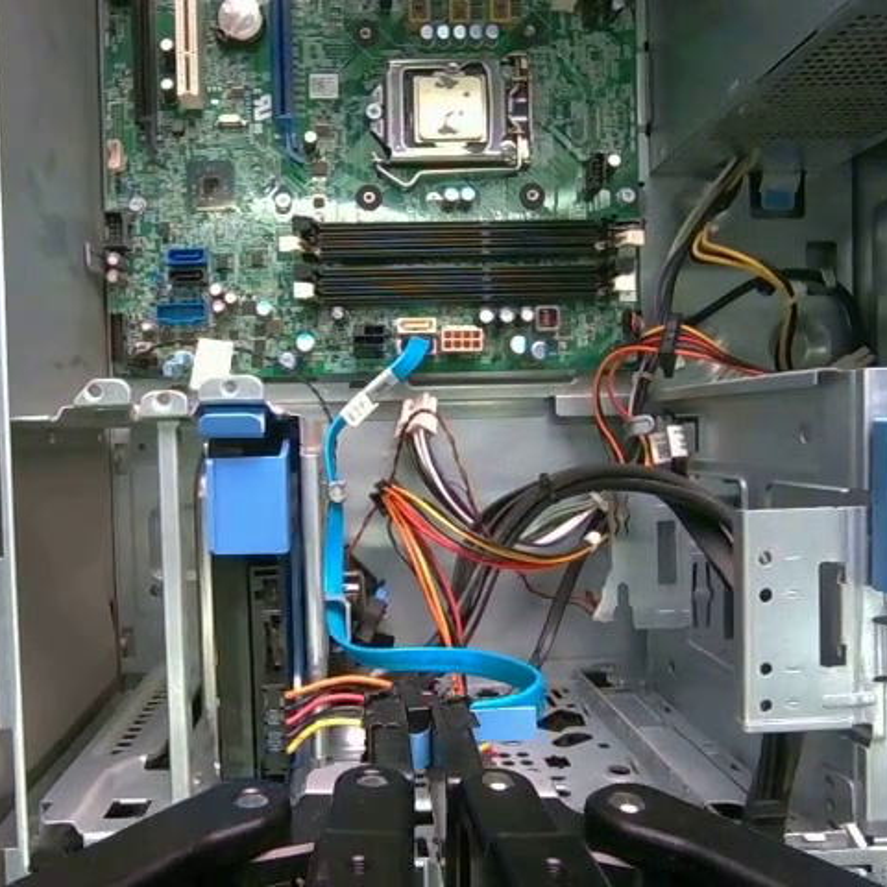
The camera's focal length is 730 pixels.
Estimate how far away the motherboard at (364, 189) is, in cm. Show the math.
True size ≈ 24.8 cm
Edges: (106, 189), (638, 189)
Apparent size = 638 − 106 = 532 px
Distance from the camera = focal length × true size / apparent size = 730 × 24.8 / 532 = 34.0 cm
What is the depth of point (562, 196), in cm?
34.2
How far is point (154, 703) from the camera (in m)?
0.29
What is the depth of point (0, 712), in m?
0.19
